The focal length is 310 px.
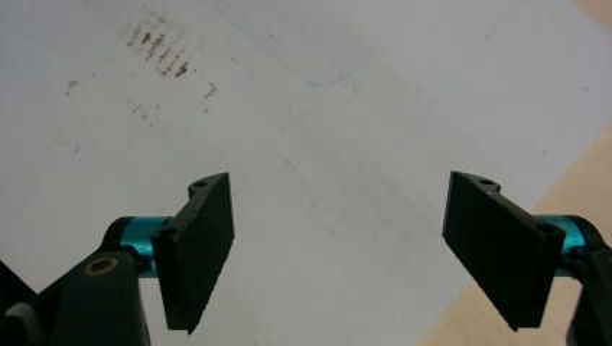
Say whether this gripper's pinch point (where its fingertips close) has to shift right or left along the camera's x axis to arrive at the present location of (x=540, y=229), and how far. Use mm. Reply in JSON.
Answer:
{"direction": "right", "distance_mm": 42}

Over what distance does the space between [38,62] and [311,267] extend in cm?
31.3

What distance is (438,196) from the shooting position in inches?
10.66

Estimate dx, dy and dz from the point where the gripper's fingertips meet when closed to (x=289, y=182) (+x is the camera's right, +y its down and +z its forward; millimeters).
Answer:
(-23, 2, 163)

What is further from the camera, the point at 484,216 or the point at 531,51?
the point at 531,51

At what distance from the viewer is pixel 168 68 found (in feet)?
0.928

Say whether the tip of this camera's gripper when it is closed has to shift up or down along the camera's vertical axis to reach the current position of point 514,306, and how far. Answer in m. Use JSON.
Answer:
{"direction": "down", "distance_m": 0.025}

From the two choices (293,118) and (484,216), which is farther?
(293,118)

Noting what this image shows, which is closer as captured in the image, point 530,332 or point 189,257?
point 189,257

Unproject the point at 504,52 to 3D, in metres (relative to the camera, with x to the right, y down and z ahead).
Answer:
(0.174, -0.105, 0.273)

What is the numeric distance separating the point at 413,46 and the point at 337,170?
129mm

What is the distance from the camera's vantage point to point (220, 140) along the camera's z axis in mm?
279

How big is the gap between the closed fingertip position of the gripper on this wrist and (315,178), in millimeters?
163

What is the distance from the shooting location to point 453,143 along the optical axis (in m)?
0.272

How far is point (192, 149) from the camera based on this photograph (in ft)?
0.918

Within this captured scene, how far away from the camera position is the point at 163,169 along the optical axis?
0.280 meters

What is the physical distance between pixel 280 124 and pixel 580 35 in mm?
272

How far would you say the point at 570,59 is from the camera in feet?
0.888

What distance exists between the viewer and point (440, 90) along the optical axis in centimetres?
27.4

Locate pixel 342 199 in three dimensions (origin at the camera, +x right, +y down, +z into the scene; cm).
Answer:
(3.2, 2.4, 27.4)

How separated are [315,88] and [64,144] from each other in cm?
23.5

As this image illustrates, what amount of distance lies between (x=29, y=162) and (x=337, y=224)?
0.287 metres

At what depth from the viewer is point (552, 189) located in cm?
26.8

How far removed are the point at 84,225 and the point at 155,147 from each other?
96mm

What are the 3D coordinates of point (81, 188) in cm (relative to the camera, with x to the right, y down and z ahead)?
(-20.4, 1.4, 28.3)
